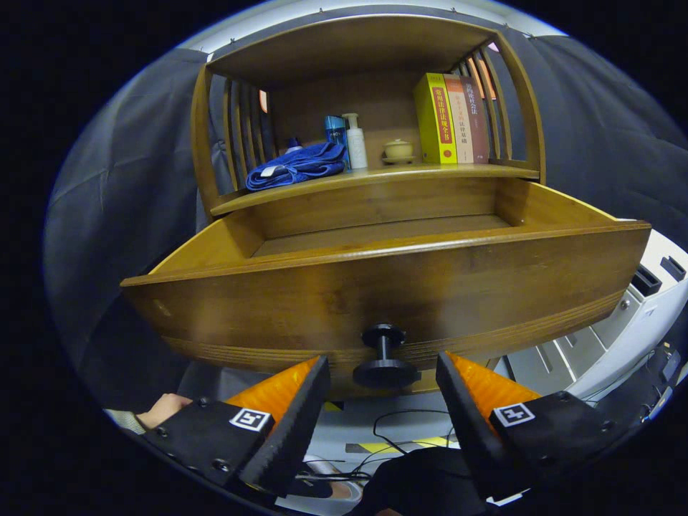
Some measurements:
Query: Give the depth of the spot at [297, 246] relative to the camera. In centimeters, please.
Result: 42.5 cm
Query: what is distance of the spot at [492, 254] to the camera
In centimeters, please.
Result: 10.8 cm
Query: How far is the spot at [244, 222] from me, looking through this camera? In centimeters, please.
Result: 41.5 cm
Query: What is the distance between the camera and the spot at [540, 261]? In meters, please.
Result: 0.105 m
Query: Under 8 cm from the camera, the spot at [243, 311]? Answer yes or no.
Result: no
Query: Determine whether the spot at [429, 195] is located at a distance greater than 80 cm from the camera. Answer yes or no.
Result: no
